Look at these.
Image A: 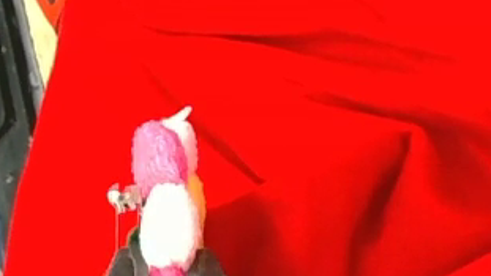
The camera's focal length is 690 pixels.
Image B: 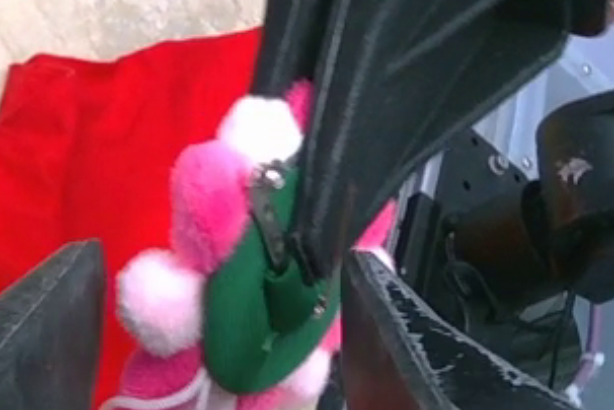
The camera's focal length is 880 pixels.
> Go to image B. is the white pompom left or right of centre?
left
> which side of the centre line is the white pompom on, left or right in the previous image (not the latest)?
left
